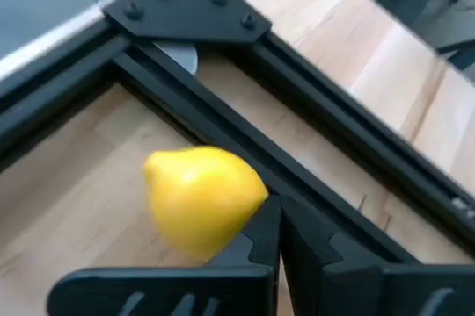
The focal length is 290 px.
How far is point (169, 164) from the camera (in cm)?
10.6
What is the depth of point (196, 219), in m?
0.099
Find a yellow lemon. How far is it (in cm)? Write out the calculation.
Location: (208, 191)
Opposite edges: (159, 229), (233, 154)
Apparent size = sqrt((233 - 159)^2 + (229 - 154)^2) = 105 px
Actual size ≈ 3.9 cm
Depth = focal length * actual size / apparent size = 290 * 3.9 / 105 = 10.8 cm
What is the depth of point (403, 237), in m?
0.165
